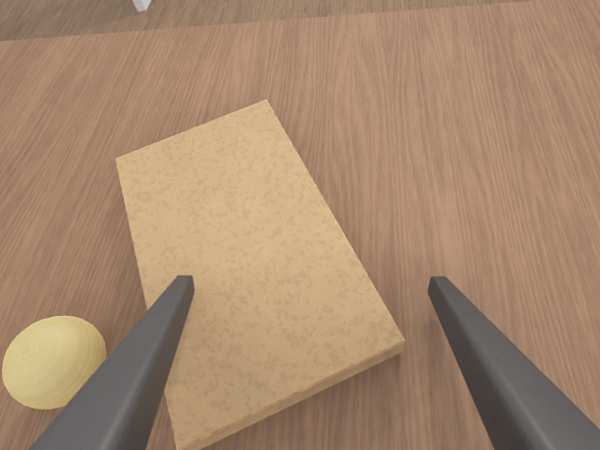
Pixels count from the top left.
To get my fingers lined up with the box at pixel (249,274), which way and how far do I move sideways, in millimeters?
left by 30 millimeters
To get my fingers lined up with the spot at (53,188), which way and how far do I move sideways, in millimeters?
left by 168 millimeters
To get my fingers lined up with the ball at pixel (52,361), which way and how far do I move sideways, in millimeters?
left by 108 millimeters
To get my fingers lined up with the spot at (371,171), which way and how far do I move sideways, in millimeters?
right by 39 millimeters
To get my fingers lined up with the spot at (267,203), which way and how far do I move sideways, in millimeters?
left by 22 millimeters
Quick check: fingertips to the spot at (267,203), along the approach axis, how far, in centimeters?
4.1 centimeters
